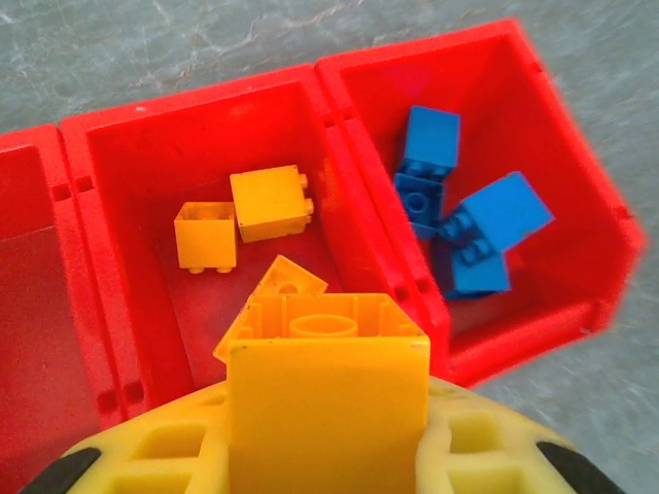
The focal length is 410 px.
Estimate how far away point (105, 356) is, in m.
0.152
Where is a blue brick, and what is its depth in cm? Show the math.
Pixel: (497, 216)
Edges: (454, 244), (535, 193)
Apparent size = √((535 - 454)² + (244 - 193)²) = 96 px
Physical size ≈ 4.8 cm
Depth = focal length × physical size / apparent size = 410 × 4.8 / 96 = 20.5 cm
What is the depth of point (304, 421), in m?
0.061
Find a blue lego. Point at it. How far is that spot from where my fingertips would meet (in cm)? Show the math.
Where the fingertips would meet: pixel (329, 397), depth ≈ 9.4 cm
Blue lego: pixel (434, 129), depth ≈ 24.9 cm
Forward = object depth - fingertip depth = 24.9 - 9.4 = 15.5 cm
Right of the fingertips ≈ 6.7 cm
Down from the fingertips ≈ -10.8 cm
Total distance = √(forward² + right² + down²) = √(15.5² + 6.7² + (-10.8)²) = 20.0 cm
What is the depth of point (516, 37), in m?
0.220
